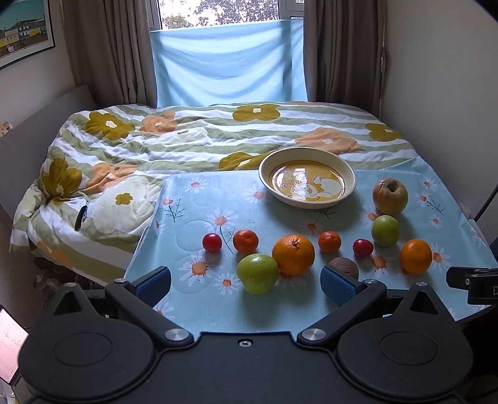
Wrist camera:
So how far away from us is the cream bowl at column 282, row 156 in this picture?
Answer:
0.507 m
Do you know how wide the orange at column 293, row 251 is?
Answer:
0.055 m
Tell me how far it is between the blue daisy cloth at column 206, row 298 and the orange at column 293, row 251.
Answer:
0.135 m
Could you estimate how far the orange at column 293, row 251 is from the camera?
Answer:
0.298 m
